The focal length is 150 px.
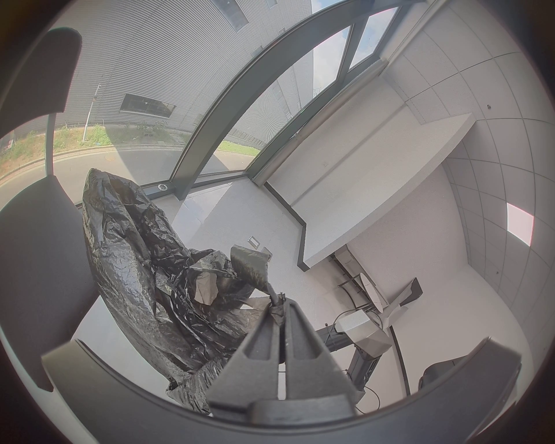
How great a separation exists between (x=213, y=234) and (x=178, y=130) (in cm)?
74.6

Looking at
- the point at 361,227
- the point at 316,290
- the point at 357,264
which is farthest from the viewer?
the point at 357,264

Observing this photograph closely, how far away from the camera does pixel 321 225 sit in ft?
6.86

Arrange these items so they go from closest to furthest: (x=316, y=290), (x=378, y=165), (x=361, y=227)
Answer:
(x=361, y=227) → (x=316, y=290) → (x=378, y=165)

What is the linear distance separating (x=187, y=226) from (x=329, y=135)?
2326 millimetres

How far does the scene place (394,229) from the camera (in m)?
2.21

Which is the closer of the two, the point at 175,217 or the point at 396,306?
the point at 175,217

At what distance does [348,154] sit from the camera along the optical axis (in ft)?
7.00

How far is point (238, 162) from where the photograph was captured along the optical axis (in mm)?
1791

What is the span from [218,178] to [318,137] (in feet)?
5.49

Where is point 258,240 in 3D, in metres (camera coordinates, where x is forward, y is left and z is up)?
(1.468, 0.183, -0.176)

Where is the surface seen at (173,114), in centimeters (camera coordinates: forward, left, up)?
(56.4, 53.0, 55.2)

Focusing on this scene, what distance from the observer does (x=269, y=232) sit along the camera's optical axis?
5.684 feet

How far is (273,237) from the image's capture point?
1.71 meters

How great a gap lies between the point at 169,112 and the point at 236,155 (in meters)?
1.09

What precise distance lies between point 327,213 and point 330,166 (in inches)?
30.77

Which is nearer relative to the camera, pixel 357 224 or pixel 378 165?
pixel 357 224

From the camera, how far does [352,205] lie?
175.4 centimetres

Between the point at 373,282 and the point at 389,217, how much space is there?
1390 millimetres

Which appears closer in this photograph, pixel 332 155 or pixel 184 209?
pixel 184 209

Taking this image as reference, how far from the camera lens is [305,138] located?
200.9cm

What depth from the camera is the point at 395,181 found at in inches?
50.74

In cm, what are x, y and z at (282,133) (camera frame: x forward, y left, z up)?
(198.4, -7.5, 129.8)
